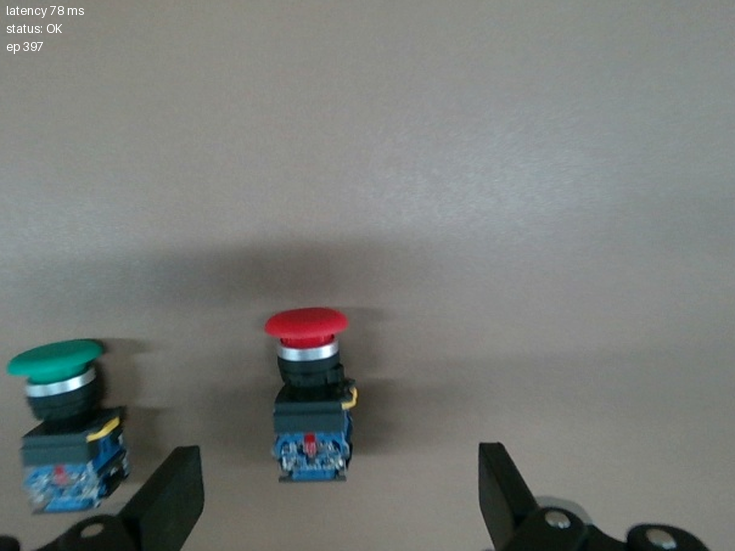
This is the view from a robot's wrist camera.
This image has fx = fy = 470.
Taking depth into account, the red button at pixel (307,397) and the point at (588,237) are 159mm apart.
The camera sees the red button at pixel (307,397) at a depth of 222mm.
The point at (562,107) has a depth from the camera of 227mm.
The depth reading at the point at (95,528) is 103mm.
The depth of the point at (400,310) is 242mm.
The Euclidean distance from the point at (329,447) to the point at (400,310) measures 75mm.
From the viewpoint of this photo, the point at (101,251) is 243mm away.
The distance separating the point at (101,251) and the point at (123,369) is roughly 63mm.
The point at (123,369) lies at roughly 250mm from the camera.
